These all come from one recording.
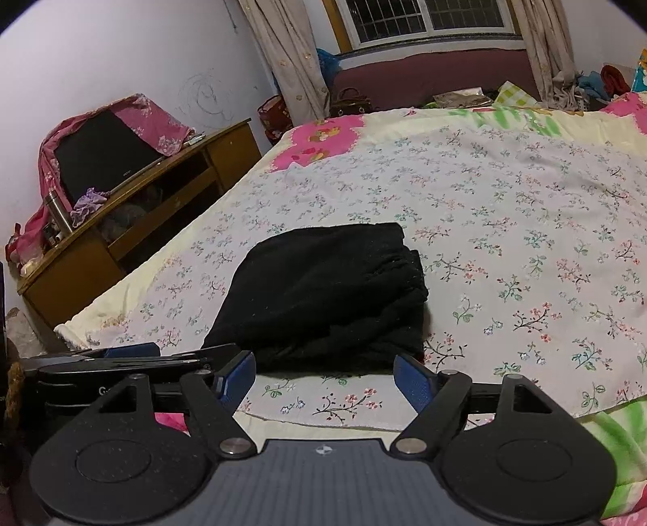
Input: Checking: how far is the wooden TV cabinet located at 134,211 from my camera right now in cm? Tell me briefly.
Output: The depth is 94.9 cm.
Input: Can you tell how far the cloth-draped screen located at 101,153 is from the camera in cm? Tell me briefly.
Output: The camera is 99.3 cm from the cloth-draped screen located at 101,153.
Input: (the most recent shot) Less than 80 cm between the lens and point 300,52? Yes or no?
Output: No.
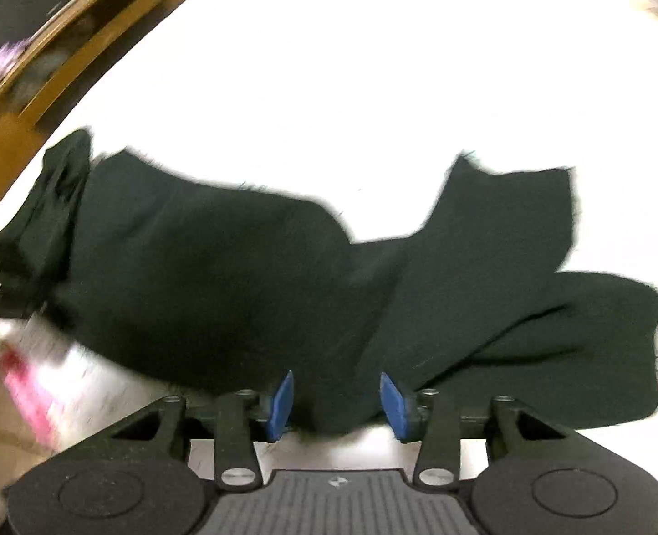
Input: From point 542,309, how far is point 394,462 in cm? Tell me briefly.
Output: 13.3 cm
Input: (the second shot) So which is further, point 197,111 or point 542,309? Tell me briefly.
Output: It would be point 197,111.
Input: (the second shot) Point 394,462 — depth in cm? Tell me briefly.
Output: 18.5 cm from the camera.
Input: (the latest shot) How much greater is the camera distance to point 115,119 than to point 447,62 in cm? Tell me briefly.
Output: Point 115,119 is farther by 7.6 cm.
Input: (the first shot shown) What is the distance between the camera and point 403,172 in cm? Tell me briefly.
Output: 60.3 cm.
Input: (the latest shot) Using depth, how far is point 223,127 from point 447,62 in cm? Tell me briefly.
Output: approx 26.3 cm
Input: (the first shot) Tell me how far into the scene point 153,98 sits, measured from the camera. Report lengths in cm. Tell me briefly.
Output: Depth: 131.1 cm.
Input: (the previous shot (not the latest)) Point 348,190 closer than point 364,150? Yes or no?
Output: Yes.
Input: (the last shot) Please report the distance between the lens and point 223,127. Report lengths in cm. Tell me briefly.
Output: It's about 31.8 cm away.
